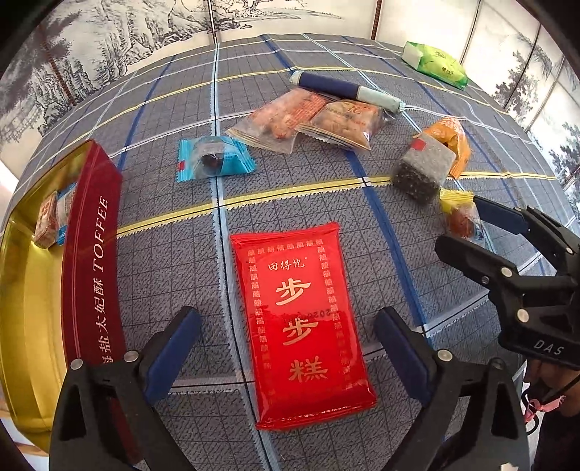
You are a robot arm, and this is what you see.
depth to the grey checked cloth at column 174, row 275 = 12 cm.
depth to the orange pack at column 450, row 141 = 15 cm.
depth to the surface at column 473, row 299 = 12 cm.
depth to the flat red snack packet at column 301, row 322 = 10 cm.
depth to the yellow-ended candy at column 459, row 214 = 12 cm.
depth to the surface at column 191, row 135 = 18 cm.
